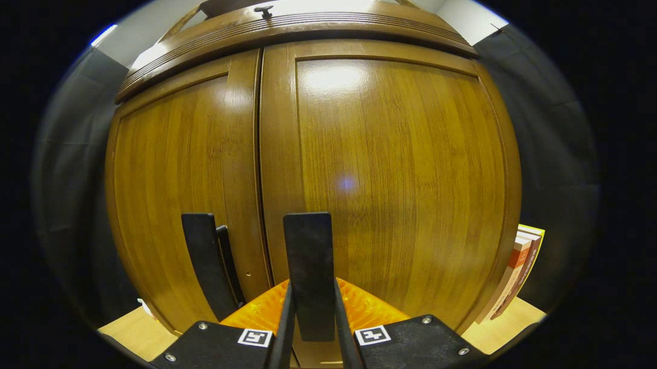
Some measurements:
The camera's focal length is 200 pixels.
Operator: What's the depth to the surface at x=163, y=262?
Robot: 16.0 centimetres.
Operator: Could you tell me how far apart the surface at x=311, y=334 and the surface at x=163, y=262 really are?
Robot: 20.8 centimetres.
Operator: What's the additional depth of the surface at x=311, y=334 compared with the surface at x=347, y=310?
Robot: 2.5 centimetres.
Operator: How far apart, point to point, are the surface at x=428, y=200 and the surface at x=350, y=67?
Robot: 16.4 centimetres.
